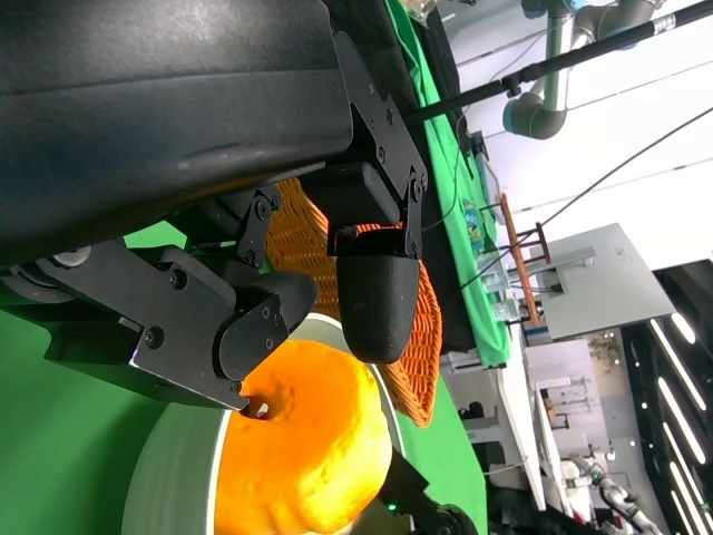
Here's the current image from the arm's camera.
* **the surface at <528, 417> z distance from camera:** 1.545 meters.
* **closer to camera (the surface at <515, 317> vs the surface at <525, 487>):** The surface at <515, 317>.
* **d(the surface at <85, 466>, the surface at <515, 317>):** 1.026 meters.
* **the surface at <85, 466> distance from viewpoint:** 0.203 meters.
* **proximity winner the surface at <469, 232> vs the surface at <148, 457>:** The surface at <148, 457>.
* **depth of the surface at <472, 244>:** 1.029 meters.
